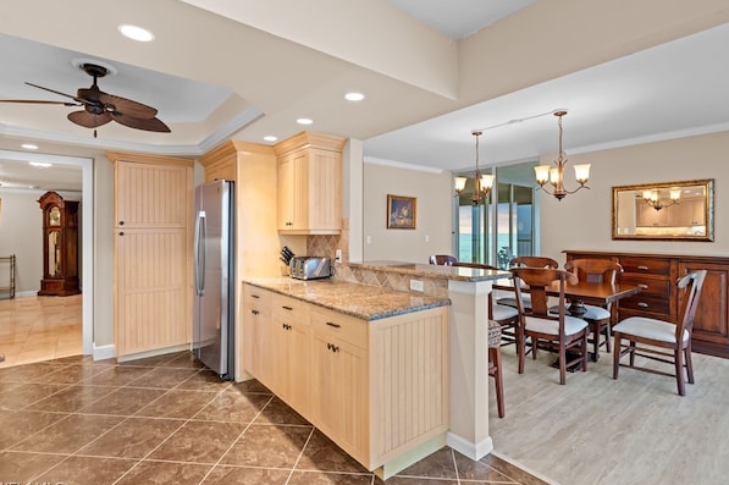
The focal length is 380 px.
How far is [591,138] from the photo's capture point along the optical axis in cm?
470

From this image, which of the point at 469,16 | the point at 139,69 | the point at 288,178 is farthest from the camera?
the point at 288,178

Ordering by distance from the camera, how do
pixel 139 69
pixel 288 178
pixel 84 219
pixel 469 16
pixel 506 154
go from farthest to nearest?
pixel 506 154
pixel 84 219
pixel 288 178
pixel 139 69
pixel 469 16

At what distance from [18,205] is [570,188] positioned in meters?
10.5

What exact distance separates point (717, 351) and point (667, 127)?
2510mm

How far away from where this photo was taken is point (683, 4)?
1.47 meters

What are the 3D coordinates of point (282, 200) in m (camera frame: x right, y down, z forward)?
(-0.78, -0.40, 3.62)

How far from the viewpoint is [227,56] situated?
1.81 meters

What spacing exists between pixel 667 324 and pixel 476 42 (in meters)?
3.04

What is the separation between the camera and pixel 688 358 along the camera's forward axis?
10.5ft

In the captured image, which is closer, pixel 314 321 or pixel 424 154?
pixel 314 321

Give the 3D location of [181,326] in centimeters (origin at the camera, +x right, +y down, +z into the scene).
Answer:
(-211, 97, 436)

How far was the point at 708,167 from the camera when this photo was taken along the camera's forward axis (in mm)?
4226

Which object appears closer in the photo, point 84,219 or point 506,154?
point 84,219

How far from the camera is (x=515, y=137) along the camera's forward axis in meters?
4.65

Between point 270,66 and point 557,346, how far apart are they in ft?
11.8

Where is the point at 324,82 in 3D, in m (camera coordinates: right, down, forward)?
(-0.22, -0.90, 2.11)

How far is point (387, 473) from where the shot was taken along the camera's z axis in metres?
2.06

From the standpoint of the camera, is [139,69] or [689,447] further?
[139,69]

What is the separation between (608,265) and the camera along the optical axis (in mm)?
3948

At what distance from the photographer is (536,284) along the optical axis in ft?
10.6

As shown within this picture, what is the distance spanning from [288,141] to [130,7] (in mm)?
1984

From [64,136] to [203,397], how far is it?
9.40 feet
